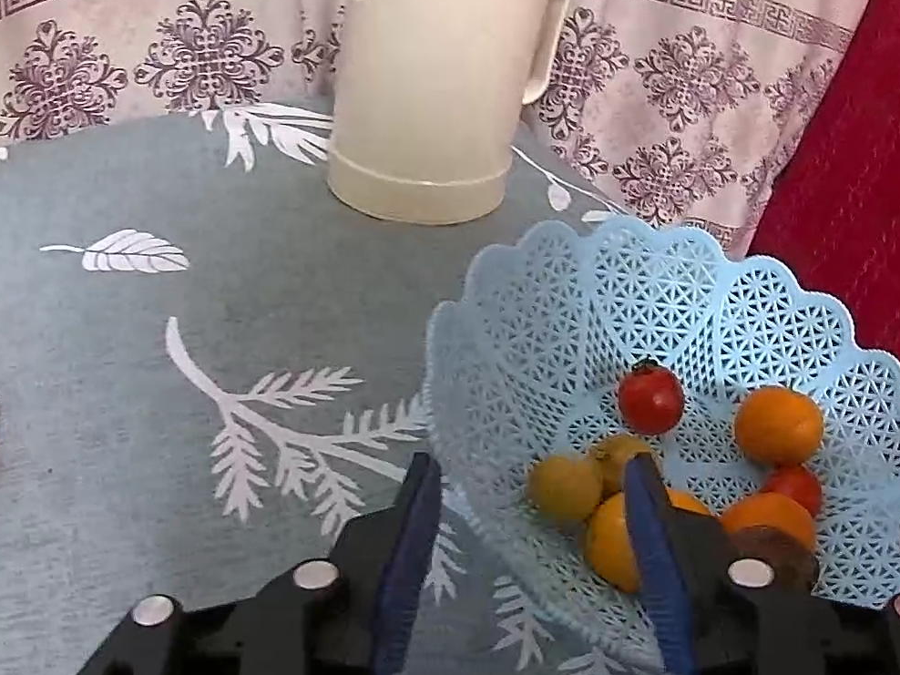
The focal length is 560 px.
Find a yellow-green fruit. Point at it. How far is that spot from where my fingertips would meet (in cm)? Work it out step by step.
Where the fingertips would meet: pixel (527, 476), depth ~ 13.1 cm
Yellow-green fruit: pixel (567, 495), depth ~ 18.5 cm
Forward = object depth - fingertip depth = 18.5 - 13.1 = 5.4 cm
Right of the fingertips ~ 1.3 cm
Down from the fingertips ~ 2.1 cm
Total distance = sqrt(forward**2 + right**2 + down**2) = sqrt(5.4**2 + 1.3**2 + 2.1**2) = 5.9 cm
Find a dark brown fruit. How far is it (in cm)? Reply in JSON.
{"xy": [794, 565], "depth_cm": 14.5}
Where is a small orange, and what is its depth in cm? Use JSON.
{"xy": [779, 424], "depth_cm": 21.6}
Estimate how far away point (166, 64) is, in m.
0.40
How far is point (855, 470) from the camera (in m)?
0.22
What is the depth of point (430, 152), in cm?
31.5
